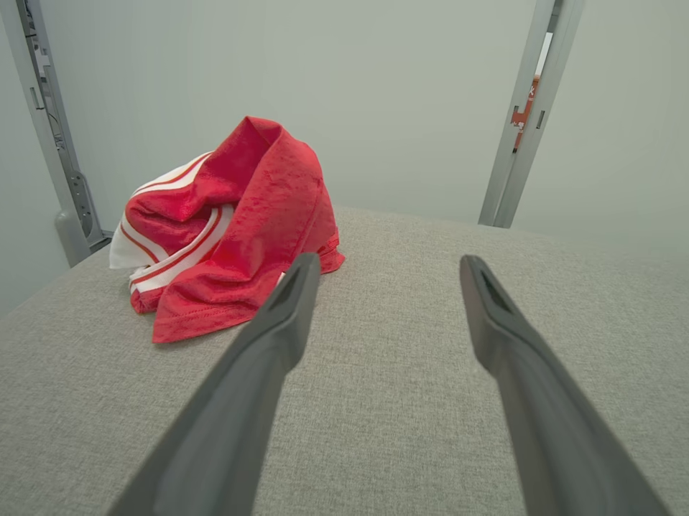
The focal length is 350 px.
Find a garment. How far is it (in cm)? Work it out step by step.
Pixel: (220, 223)
Edges: (130, 286), (321, 175)
Apparent size = sqrt((321 - 130)^2 + (286 - 175)^2) = 221 px
Real size ≈ 16.8 cm
Distance from the camera = focal length * real size / apparent size = 350 * 16.8 / 221 = 26.6 cm
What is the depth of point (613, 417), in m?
0.231
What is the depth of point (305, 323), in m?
0.088
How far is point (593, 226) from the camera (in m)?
0.787
